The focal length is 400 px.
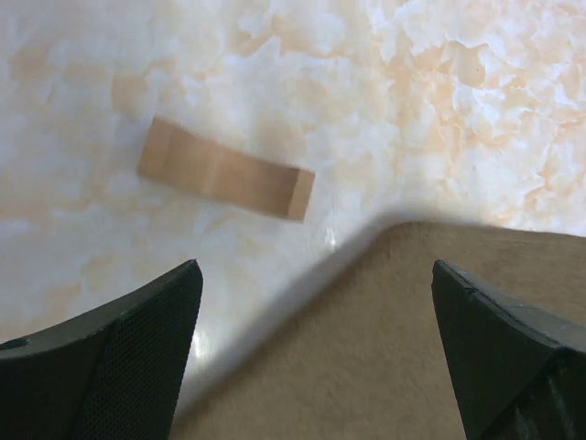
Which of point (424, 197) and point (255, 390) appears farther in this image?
point (424, 197)

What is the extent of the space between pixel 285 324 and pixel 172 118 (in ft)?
0.39

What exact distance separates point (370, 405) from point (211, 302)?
11.6cm

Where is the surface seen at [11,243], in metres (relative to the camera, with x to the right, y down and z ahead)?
(-0.117, 0.010, 0.170)

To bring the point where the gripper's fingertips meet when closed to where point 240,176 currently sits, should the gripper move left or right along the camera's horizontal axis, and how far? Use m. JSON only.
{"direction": "left", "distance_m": 0.034}

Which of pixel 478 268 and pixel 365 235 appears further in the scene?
pixel 478 268

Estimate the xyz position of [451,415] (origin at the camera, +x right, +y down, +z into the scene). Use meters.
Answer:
(0.105, 0.129, 0.254)

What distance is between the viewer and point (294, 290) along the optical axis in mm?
213

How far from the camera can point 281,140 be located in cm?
20.7

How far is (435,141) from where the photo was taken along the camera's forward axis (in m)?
0.24

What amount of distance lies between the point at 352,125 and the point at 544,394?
0.17 m

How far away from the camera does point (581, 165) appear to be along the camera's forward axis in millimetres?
285

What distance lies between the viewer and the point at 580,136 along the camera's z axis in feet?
0.93

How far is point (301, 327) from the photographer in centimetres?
21.5

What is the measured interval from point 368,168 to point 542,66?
0.527ft

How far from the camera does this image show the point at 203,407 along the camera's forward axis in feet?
0.66

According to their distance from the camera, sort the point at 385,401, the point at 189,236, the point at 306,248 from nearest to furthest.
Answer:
the point at 189,236
the point at 306,248
the point at 385,401

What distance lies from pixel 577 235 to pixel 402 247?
161 millimetres

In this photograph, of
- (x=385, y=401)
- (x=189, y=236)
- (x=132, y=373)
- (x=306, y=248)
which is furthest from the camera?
(x=385, y=401)

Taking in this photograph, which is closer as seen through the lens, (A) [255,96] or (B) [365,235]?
(A) [255,96]

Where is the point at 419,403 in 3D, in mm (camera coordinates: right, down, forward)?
(80, 116, 245)

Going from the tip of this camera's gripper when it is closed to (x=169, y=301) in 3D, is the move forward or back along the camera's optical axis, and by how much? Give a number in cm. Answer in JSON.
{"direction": "back", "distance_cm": 3.1}

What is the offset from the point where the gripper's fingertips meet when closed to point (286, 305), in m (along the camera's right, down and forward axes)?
(-0.013, 0.026, 0.063)

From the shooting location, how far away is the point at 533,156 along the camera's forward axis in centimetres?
26.8

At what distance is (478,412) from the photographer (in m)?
0.10

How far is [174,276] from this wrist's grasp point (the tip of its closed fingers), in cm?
5.1

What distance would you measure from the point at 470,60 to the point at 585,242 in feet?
0.56
